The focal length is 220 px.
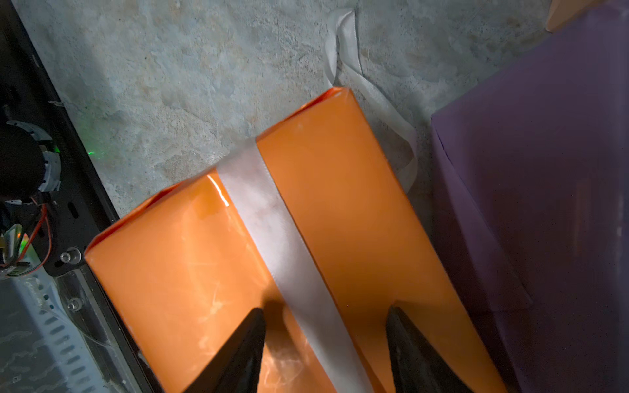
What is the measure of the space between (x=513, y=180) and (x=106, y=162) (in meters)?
0.317

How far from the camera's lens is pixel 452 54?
18.5cm

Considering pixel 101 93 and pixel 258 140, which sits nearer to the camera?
pixel 258 140

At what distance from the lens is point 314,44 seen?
0.190 metres

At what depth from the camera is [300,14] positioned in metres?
0.188

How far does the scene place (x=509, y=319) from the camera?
0.112 meters

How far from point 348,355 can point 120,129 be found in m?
0.261

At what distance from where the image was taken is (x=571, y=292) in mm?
82

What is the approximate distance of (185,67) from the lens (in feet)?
0.646

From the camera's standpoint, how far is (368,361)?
96 mm

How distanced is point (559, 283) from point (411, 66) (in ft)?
0.552

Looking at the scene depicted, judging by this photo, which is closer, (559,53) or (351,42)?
(559,53)

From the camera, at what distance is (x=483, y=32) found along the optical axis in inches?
7.17

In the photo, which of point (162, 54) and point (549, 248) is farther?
point (162, 54)

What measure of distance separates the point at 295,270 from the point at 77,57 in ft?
0.928

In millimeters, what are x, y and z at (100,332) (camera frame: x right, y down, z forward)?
(-219, 129, 220)

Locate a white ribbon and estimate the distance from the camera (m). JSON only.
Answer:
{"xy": [272, 231], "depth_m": 0.093}

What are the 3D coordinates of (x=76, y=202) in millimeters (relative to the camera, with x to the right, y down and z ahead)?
(-225, 7, 203)
